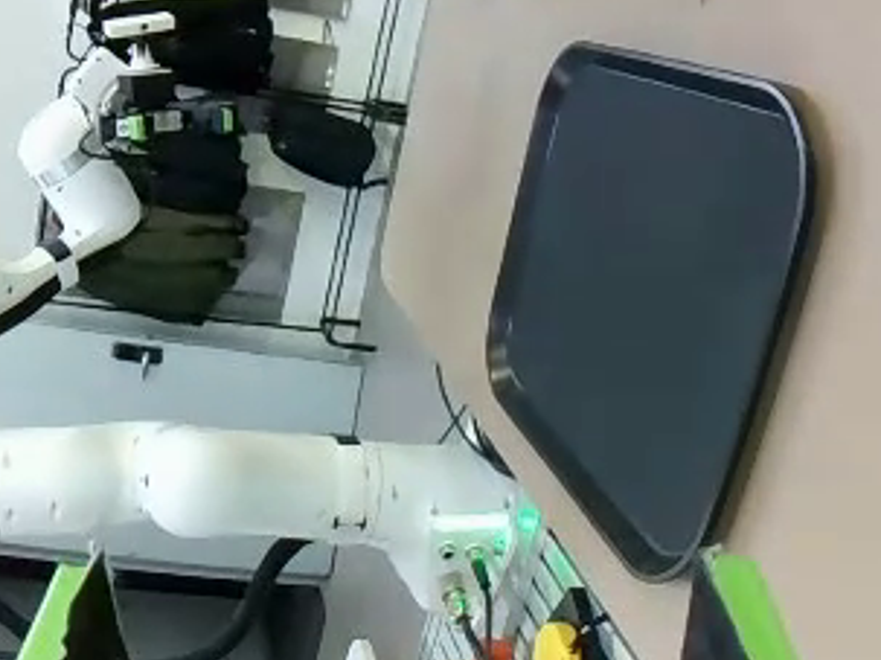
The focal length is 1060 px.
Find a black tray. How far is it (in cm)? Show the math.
Pixel: (652, 266)
Endpoints: (594, 523), (698, 67)
Apparent span = √((698 − 594)² + (523 − 67)²) = 468 px
Physical span ≈ 26.7 cm
Distance = focal length × physical span ÷ apparent span = 1060 × 26.7 ÷ 468 = 60.5 cm
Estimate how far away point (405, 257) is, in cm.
110.9
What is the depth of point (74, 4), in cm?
414.3
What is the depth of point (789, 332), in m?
0.465
